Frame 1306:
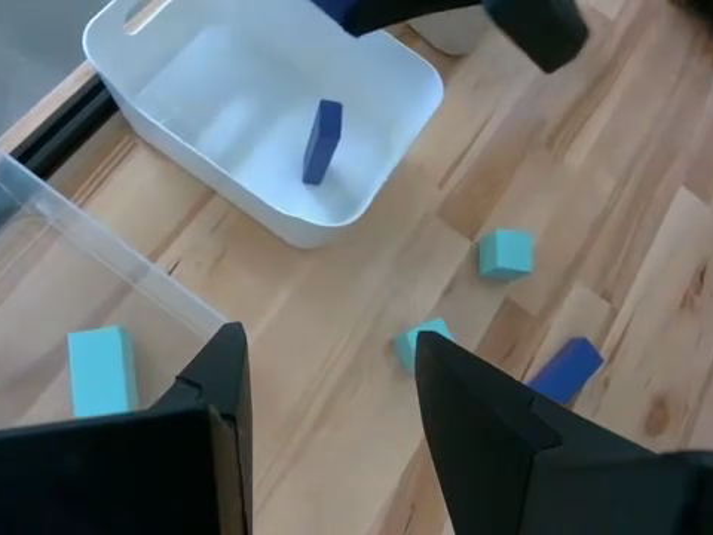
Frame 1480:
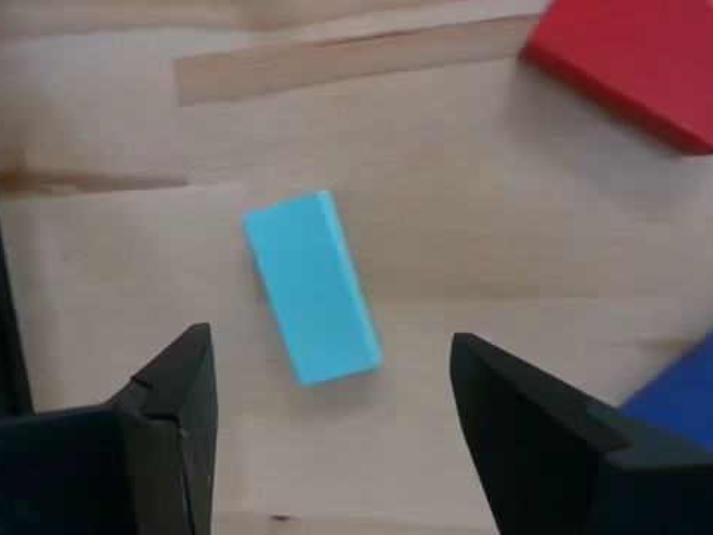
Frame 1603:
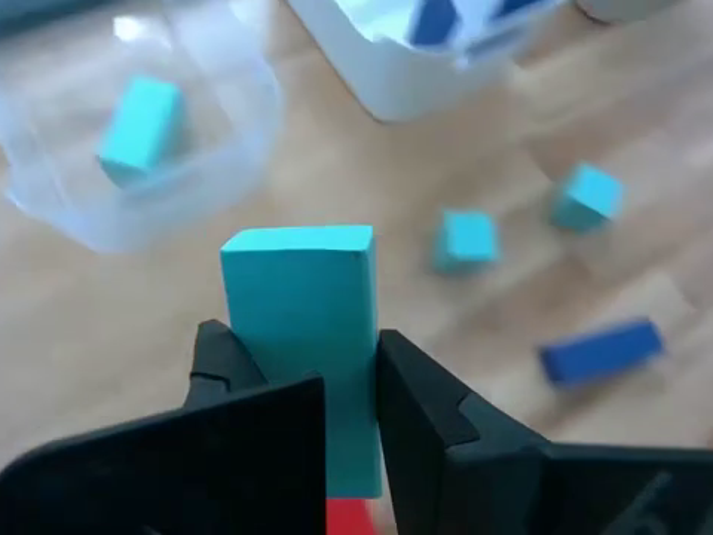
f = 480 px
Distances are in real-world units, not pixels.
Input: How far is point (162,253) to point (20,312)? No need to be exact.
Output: Roughly 9 centimeters.
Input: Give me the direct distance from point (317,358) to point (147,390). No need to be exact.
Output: approx 21 centimeters
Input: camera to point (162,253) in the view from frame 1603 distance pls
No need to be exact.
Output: 29 centimeters or so.
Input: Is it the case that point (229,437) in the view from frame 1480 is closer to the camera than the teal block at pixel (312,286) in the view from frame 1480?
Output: No
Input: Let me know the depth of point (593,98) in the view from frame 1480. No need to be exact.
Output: Maybe 15 centimeters.
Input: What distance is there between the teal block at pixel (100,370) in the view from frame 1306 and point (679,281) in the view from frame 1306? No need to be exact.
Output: Straight line: 46 centimeters.
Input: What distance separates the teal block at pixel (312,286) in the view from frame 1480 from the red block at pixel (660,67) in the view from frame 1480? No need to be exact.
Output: Roughly 12 centimeters in a straight line.
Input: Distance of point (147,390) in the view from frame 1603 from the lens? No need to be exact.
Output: Point (147,390) in the view from frame 1603 sits about 26 centimeters away.
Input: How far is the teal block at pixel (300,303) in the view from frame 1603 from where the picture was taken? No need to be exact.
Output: Around 9 centimeters.
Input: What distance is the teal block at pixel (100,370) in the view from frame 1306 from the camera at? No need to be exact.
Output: It's roughly 27 centimeters from the lens.
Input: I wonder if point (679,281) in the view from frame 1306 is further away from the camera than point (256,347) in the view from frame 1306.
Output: Yes
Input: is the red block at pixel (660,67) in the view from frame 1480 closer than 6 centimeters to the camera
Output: No
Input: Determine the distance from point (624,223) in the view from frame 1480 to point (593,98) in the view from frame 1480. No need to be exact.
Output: It comes to 4 centimeters.
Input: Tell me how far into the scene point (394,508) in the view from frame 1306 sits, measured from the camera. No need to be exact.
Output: 32 centimeters.
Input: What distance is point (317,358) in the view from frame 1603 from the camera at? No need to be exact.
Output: Its depth is about 10 centimeters.
